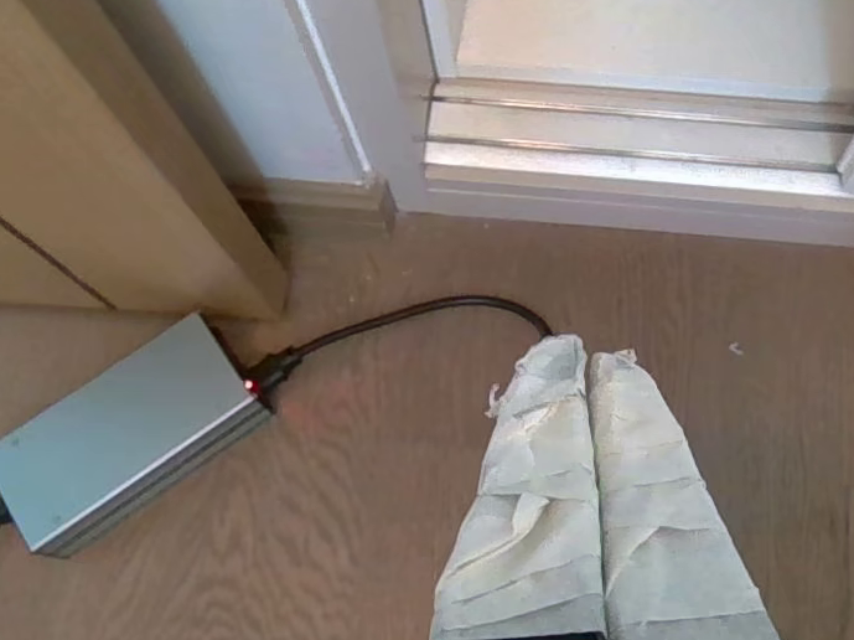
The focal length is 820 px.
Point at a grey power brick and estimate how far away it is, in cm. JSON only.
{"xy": [122, 433], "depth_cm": 66.6}
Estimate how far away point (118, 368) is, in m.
0.69
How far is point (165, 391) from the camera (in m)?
0.67
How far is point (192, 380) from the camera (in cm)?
67.5
